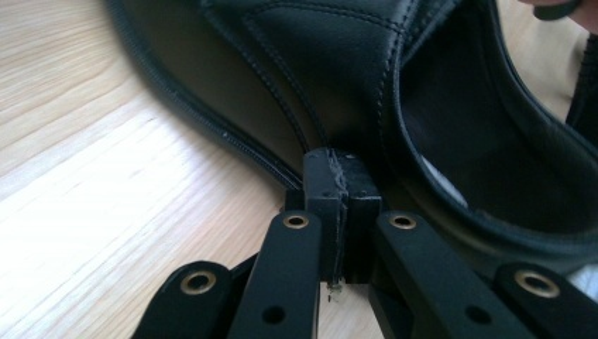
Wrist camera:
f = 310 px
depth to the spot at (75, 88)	13.9 centimeters
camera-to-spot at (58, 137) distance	13.0 centimeters
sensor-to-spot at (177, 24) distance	13.0 centimeters
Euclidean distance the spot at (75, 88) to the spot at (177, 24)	5.6 centimeters
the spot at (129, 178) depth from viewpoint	13.5 centimeters
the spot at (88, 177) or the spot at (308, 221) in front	The spot at (308, 221)
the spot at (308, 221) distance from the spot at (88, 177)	10.7 centimeters
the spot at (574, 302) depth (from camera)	5.4 centimeters
